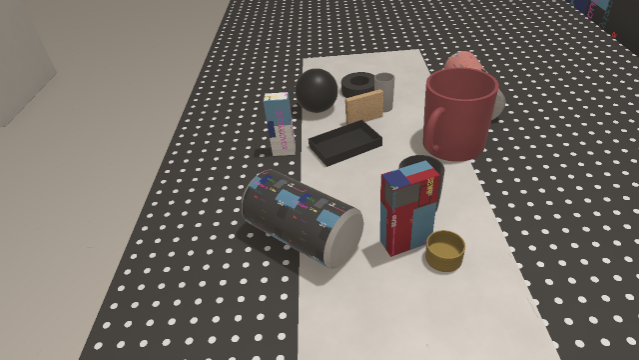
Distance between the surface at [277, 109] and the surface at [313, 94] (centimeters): 10
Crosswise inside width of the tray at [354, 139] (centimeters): 5
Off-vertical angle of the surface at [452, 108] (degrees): 1
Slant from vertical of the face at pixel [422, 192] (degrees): 0
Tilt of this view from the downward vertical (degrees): 50
